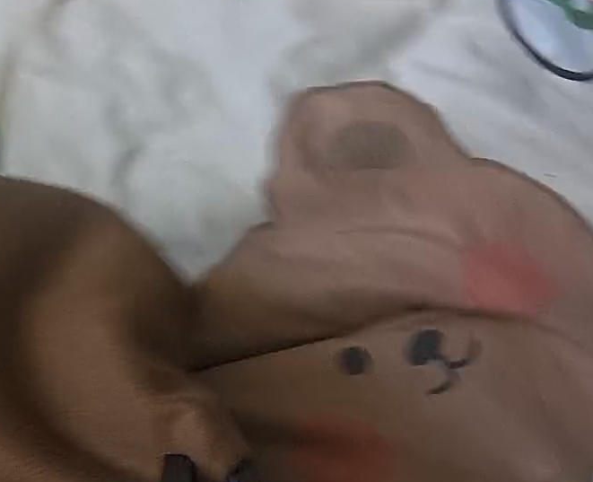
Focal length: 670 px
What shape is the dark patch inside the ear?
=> The patch is oval.
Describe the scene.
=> A brownish fabric item with a bear's face, including dark eyes, a small mouth and reddish cheeks, lies creased on a white cloth. Another brown, rounded fabric-like shape is at the left. Part of a black-rimmed item with some green is at the top right.
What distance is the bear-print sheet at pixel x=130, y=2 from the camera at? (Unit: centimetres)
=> 28.3 centimetres
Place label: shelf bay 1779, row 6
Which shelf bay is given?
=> Shelf bay 1779
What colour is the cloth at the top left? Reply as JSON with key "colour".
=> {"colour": "white"}
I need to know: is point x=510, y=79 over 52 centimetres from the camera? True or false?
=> false
